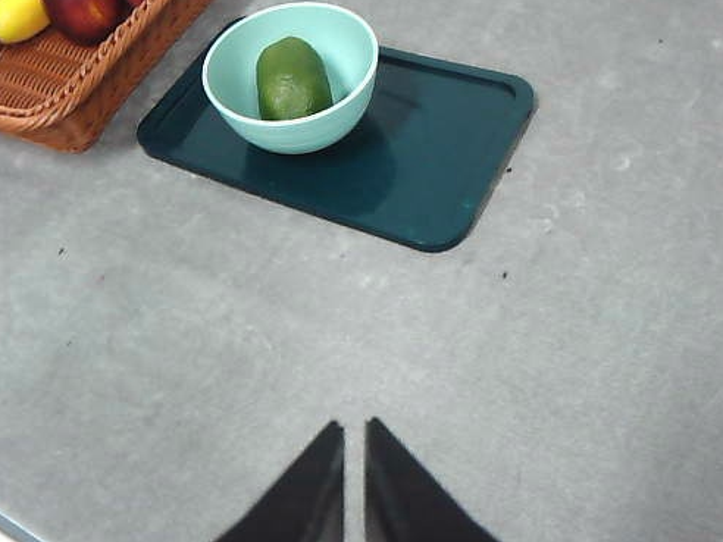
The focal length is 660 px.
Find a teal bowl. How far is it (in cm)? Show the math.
Location: (312, 131)
Opposite edges: (202, 77), (375, 77)
Size in pixels = 375 − 202 = 173 px
Actual size ≈ 11.4 cm
Distance from the camera = focal length × actual size / size in pixels = 660 × 11.4 / 173 = 43.5 cm
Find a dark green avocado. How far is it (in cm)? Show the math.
Location: (293, 77)
Opposite edges: (256, 82), (326, 74)
Size in pixels = √((326 − 256)² + (82 − 74)²) = 70 px
Actual size ≈ 4.8 cm
Distance from the camera = focal length × actual size / size in pixels = 660 × 4.8 / 70 = 45.3 cm
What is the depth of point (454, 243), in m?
0.421
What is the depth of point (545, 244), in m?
0.416
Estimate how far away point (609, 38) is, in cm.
50.9
